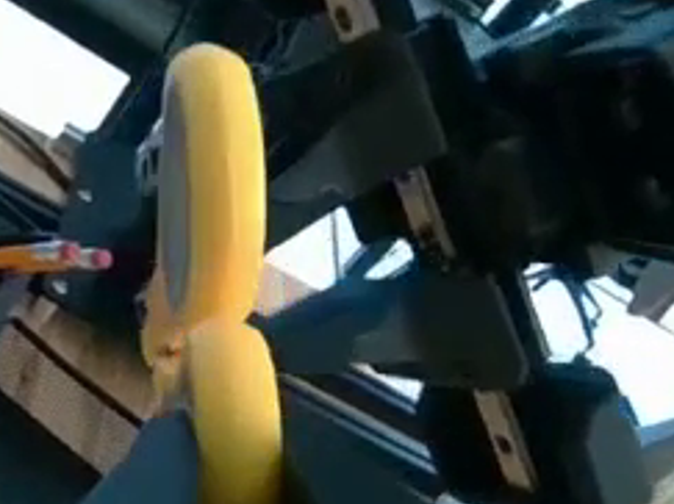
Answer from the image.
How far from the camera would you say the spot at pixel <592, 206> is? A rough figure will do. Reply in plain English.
Looks like 24 centimetres.
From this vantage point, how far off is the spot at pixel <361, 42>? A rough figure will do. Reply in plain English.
Around 22 centimetres.
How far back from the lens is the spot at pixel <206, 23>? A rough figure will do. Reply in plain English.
The spot at pixel <206, 23> sits about 82 centimetres away.
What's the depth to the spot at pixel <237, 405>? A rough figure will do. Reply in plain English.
Around 10 centimetres.
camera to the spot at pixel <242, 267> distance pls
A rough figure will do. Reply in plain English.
Maybe 12 centimetres.
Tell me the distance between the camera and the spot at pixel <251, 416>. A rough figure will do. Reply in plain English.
Approximately 10 centimetres.
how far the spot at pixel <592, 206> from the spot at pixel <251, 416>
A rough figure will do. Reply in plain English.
About 16 centimetres apart.
